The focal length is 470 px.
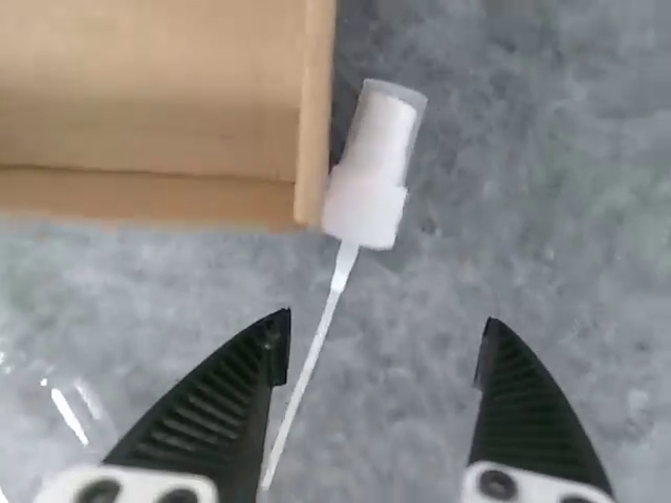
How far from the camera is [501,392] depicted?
0.100 m

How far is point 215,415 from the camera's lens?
0.094m

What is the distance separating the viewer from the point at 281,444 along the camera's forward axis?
0.170m

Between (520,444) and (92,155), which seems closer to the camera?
(520,444)

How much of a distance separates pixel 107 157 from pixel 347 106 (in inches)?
3.02

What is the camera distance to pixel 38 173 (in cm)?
14.2

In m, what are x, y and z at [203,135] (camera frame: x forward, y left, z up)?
(0.146, 0.043, 0.036)

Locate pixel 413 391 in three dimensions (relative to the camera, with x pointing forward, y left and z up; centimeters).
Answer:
(16.4, -2.4, -4.8)

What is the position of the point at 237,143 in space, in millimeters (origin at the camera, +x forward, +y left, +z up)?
(146, 33, 34)

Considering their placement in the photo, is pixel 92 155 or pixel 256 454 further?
pixel 92 155

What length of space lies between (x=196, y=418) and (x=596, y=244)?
0.125m

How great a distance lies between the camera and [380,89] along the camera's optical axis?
0.430 feet

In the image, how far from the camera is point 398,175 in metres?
0.130

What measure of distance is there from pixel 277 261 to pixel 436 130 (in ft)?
0.205

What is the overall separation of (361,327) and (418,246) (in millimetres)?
33

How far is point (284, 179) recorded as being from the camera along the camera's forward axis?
0.488 ft

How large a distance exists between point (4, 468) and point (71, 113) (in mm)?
133

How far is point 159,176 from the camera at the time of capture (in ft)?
0.473

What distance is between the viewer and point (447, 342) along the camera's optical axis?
158 mm
